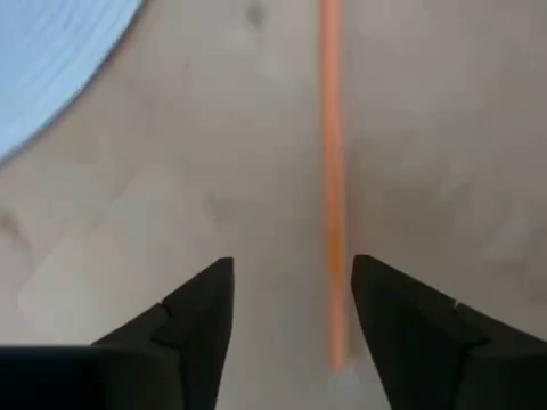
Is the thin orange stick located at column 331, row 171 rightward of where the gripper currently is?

yes

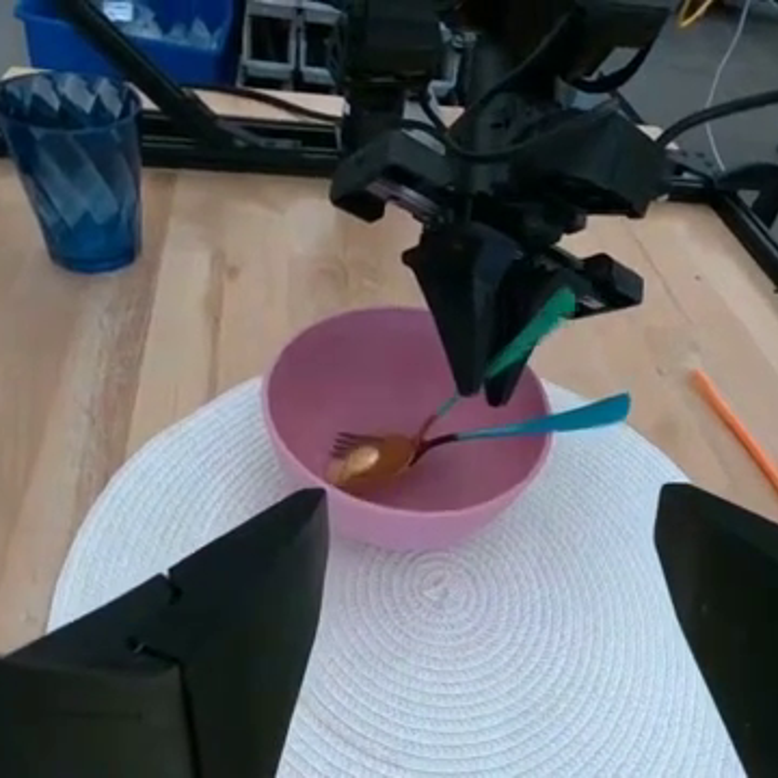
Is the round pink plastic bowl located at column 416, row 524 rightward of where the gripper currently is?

no

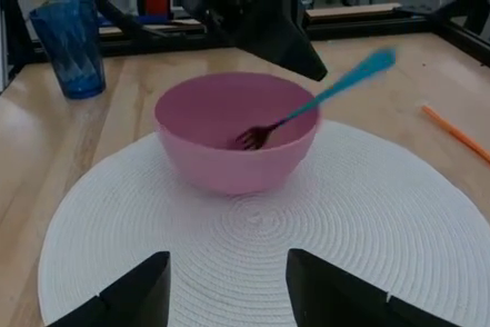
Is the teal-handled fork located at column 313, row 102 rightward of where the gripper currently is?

yes

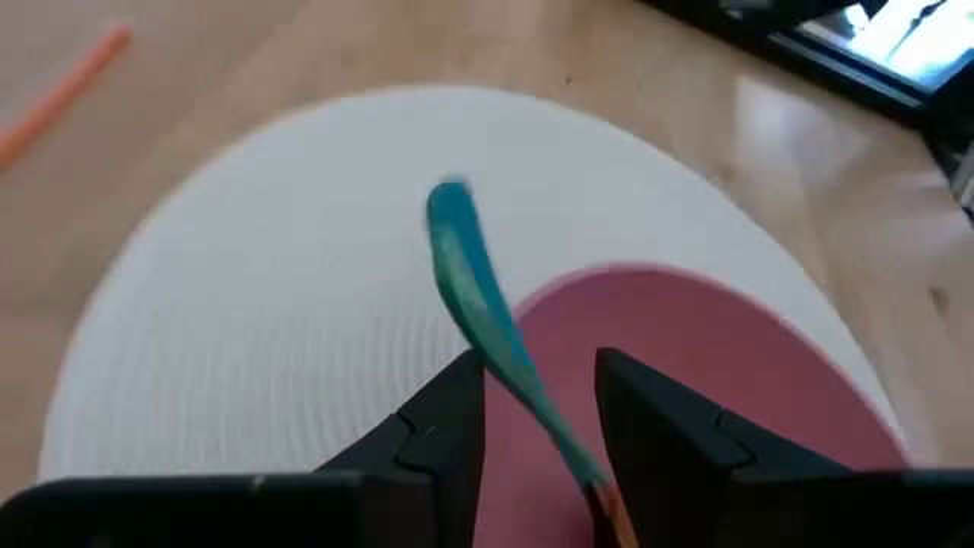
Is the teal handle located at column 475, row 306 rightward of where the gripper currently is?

no

